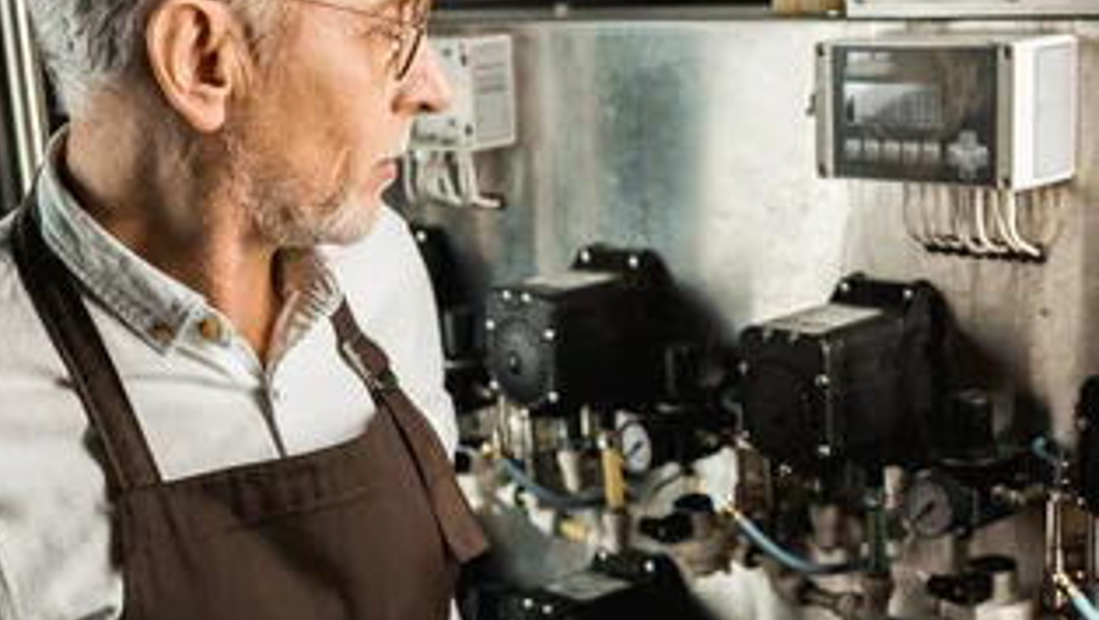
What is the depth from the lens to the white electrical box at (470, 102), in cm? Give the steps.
Edges: (474, 34), (473, 154)
Physical span across the line of sight ~ 13.3 cm
Span in pixels = sqrt((474 - 473)**2 + (154 - 34)**2) = 120 px
Focal length ~ 1990 px
Depth = focal length * physical span / span in pixels = 1990 * 13.3 / 120 = 220.6 cm
